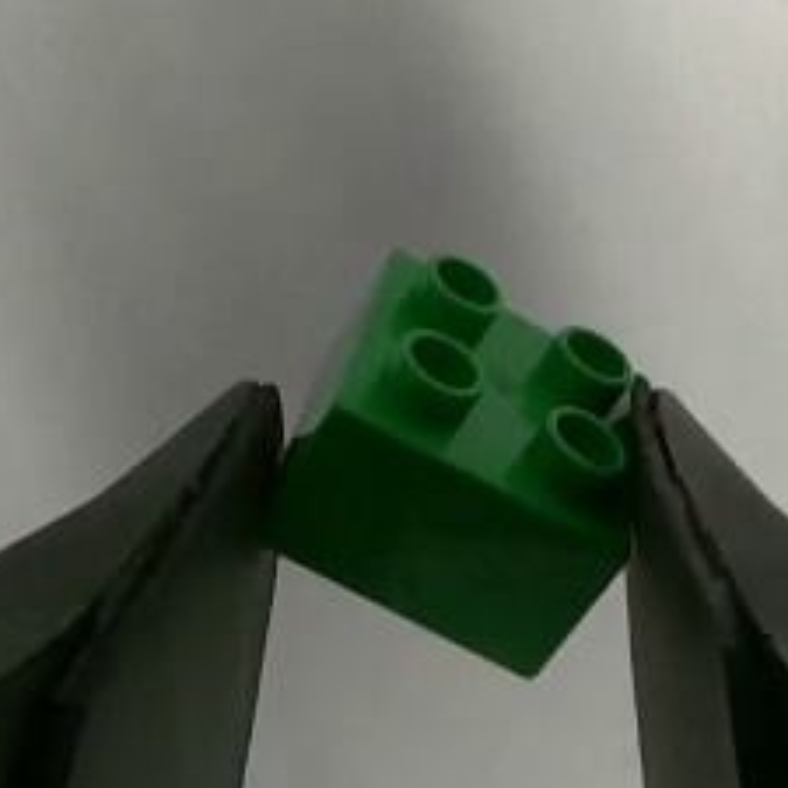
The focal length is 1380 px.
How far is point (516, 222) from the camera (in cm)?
23.4
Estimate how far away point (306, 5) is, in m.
0.22
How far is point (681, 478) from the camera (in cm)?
11.3
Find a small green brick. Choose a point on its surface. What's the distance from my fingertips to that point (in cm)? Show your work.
Where the fingertips would meet: at (454, 415), depth ≈ 14.9 cm
Small green brick: at (460, 488), depth ≈ 12.8 cm
Ahead = object depth - fingertip depth = 12.8 - 14.9 = -2.1 cm
Right of the fingertips ≈ 0.1 cm
Down from the fingertips ≈ 0.4 cm
Total distance = sqrt(ahead^2 + right^2 + down^2) = sqrt((-2.1)^2 + 0.1^2 + 0.4^2) = 2.1 cm
